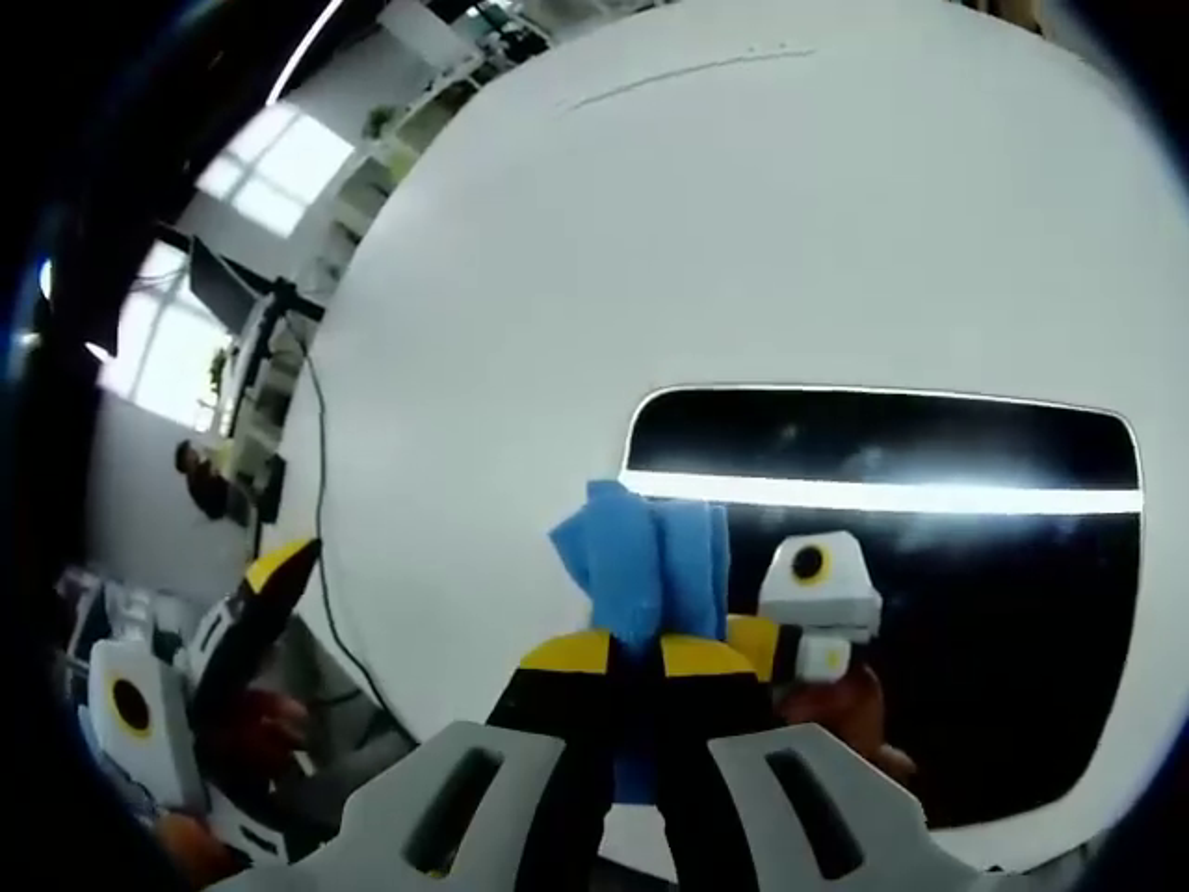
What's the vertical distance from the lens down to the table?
5.4 inches
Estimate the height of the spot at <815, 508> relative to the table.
0.0 inches
